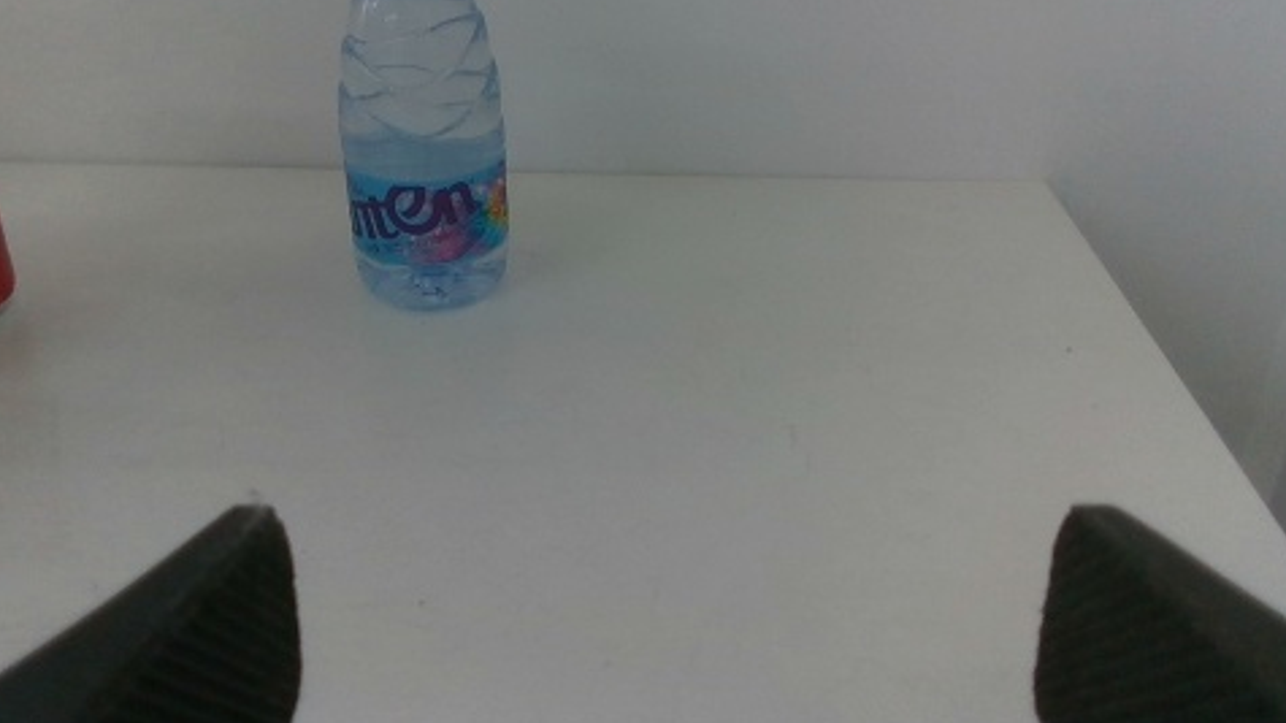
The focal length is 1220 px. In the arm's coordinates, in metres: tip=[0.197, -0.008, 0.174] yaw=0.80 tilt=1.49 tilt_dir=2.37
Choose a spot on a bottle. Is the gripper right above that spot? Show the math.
Bottle: at (418, 98)
Going straight down, the gripper lands: below the picture
Error right in the picture ~ -0.079 m
Error up in the picture ~ 0.368 m
Picture right, in the arm's axes = (cos(yaw), sin(yaw)) = (cos(0.80), sin(0.80)) = (0.697, 0.717)
Picture up, in the arm's axes = (-sin(yaw), cos(yaw)) = (-0.717, 0.697)
Move = error right * picture right + error up * picture up = -0.079 * (0.697, 0.717) + 0.368 * (-0.717, 0.697) = (-0.319, 0.200) m
New position = tip + move = (0.197, -0.008) + (-0.319, 0.200) = (-0.122, 0.192) m
Distance to move = sqrt((-0.319)**2 + 0.200**2) = 0.377 m
Lined up (within 0.02 m)? 0.377 >= 0.02, so no
